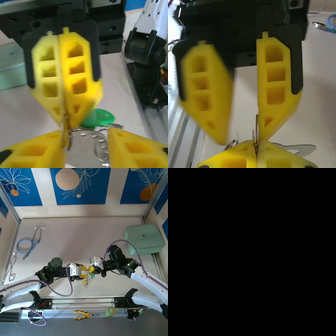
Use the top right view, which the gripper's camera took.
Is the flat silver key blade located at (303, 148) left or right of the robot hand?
Right, I think.

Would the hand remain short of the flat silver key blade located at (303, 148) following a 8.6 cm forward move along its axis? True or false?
True.

